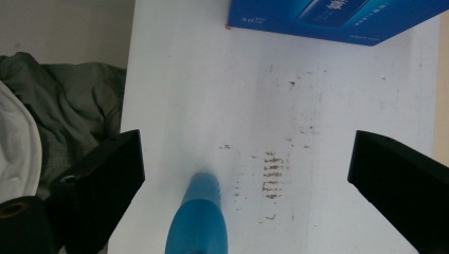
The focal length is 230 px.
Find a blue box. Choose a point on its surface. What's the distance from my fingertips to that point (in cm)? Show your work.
Where the fingertips would meet: at (242, 140), depth ~ 11.2 cm
Blue box: at (362, 22), depth ~ 30.5 cm
Ahead = object depth - fingertip depth = 30.5 - 11.2 = 19.3 cm
Right of the fingertips ~ 17.6 cm
Down from the fingertips ~ -14.6 cm
Total distance = sqrt(ahead**2 + right**2 + down**2) = sqrt(19.3**2 + 17.6**2 + (-14.6)**2) = 29.9 cm
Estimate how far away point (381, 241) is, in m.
0.367
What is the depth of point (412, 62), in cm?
38.1
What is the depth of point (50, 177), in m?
0.424
